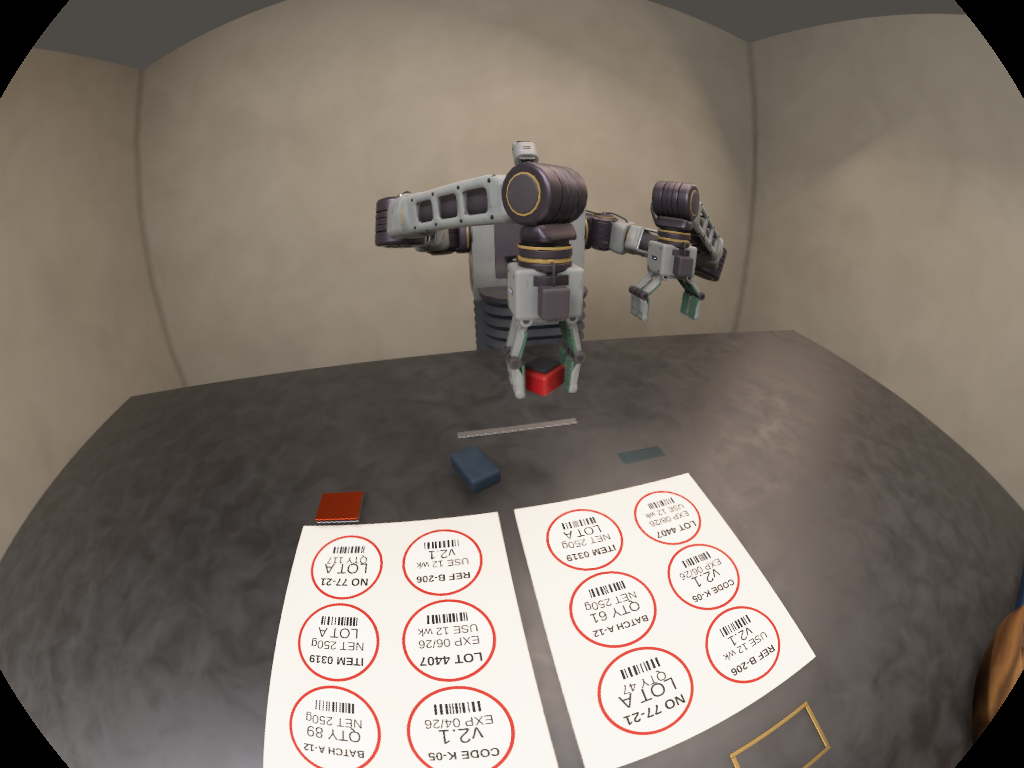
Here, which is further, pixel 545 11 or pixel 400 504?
pixel 545 11

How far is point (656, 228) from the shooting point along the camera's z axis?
199.8cm

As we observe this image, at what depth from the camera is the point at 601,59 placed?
141.0 centimetres

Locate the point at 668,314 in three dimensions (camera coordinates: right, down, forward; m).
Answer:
(1.115, -0.495, 2.318)

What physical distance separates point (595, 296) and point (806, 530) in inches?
78.01

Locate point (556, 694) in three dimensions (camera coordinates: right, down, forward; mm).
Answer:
(39, 271, 223)

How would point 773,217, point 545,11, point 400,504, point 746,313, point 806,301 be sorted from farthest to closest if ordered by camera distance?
point 746,313
point 773,217
point 806,301
point 545,11
point 400,504

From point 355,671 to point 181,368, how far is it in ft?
9.144

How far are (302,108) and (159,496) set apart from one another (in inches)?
78.99

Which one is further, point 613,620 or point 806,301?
point 806,301

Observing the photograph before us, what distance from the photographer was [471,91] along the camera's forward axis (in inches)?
56.65

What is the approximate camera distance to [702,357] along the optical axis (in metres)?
0.812

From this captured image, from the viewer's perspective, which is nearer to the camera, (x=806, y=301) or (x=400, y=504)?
(x=400, y=504)

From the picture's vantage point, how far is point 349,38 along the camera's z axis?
3.672ft

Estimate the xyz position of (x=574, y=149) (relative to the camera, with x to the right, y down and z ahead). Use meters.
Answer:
(0.357, -1.340, 1.691)

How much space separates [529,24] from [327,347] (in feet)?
7.595

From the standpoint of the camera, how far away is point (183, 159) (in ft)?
3.831

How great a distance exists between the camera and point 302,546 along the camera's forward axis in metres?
0.352

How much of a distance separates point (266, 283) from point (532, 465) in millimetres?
2067

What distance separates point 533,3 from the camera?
3.850ft

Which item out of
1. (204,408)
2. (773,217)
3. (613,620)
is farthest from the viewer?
(773,217)

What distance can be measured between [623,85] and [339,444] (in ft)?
7.639

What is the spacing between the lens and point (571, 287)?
1.270 ft
